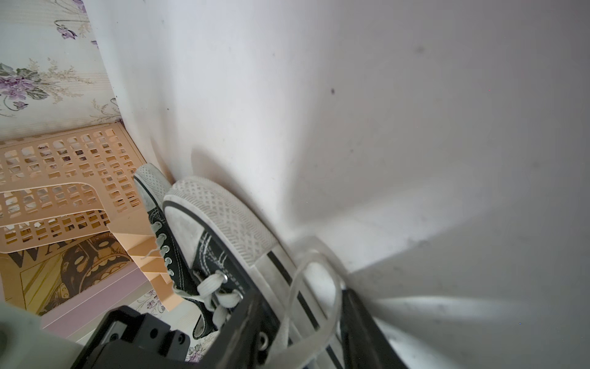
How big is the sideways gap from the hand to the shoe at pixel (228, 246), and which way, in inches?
1.6 inches left
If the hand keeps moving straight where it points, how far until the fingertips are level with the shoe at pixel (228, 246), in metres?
Approx. 0.029 metres
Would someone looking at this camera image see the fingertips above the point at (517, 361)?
Yes
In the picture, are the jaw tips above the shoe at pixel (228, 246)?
No
